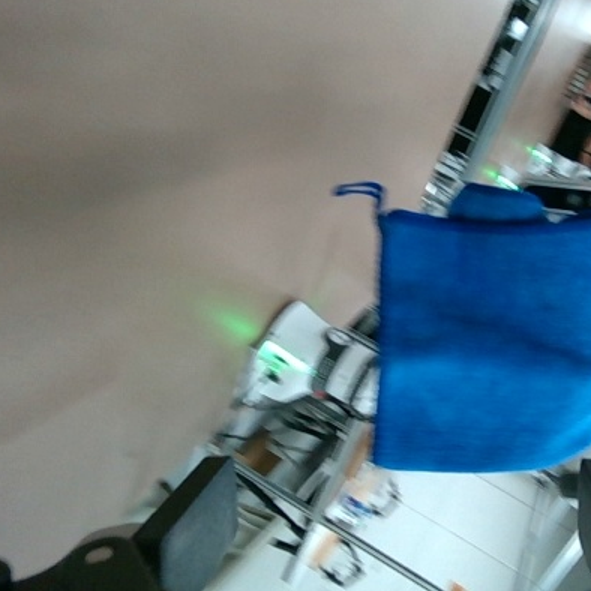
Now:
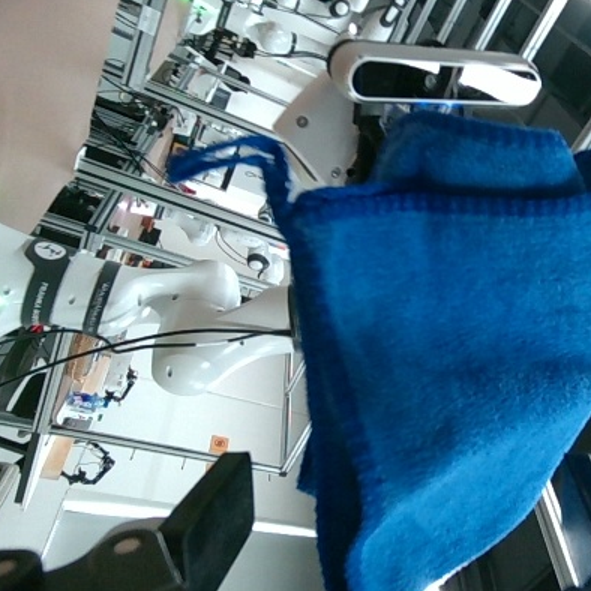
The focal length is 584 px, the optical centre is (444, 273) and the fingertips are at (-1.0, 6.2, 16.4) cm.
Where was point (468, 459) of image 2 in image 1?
[446, 360]
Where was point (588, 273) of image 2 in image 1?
[552, 278]
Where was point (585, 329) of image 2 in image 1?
[565, 326]
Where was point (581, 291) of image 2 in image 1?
[551, 291]
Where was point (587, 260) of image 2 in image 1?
[548, 268]
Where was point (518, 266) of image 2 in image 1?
[506, 268]
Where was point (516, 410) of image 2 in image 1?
[492, 349]
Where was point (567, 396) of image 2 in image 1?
[540, 363]
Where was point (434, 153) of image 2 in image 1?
[465, 202]
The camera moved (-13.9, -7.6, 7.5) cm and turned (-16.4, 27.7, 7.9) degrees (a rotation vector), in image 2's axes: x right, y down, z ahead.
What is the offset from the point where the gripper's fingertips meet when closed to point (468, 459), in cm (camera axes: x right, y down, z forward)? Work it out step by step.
In image 1: (446, 360)
Lens distortion: small
Without the rotation = (446, 360) rotated by (16.4, -27.7, -7.9) degrees = (141, 209)
Parallax in x = 141 − 468 = -327 px
Pixels from centre = 141 − 444 = -303 px
Depth = (focal length × move right − pixels from centre × move ahead) / parallax = (584 × (-13.9) − (-303) × 7.5) / (-327) = (-8117.6 − (-2272.5)) / (-327) = -5845.1 / (-327) = 17.9 cm
Right of the camera = (x − centre x) × depth / focal length = (468 − 444) × 17.9 / 584 = 0.7 cm
Down from the camera = (y − centre y) × depth / focal length = (459 − 273) × 17.9 / 584 = 5.7 cm
From the fingertips = (right, down, depth) − fingertips = (0.7, 5.7, 17.9) − (-1.0, 6.2, 16.4) = (1.7, -0.5, 1.5) cm
Between the fingers? no
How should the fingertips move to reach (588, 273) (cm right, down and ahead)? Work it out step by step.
In image 1: (552, 278)
Lens distortion: small
Without the rotation = (552, 278) rotated by (16.4, -27.7, -7.9) degrees = (247, 106)
Parallax in x = 247 − 588 = -341 px
Pixels from centre = 247 − 444 = -197 px
Depth = (focal length × move right − pixels from centre × move ahead) / parallax = (584 × (-13.9) − (-197) × 7.5) / (-341) = (-8117.6 − (-1477.5)) / (-341) = -6640.1 / (-341) = 19.5 cm
Right of the camera = (x − centre x) × depth / focal length = (588 − 444) × 19.5 / 584 = 4.8 cm
Down from the camera = (y − centre y) × depth / focal length = (273 − 273) × 19.5 / 584 = 0.0 cm
From the fingertips = (right, down, depth) − fingertips = (4.8, 0.0, 19.5) − (-1.0, 6.2, 16.4) = (5.8, -6.2, 3.1) cm
Between the fingers? no
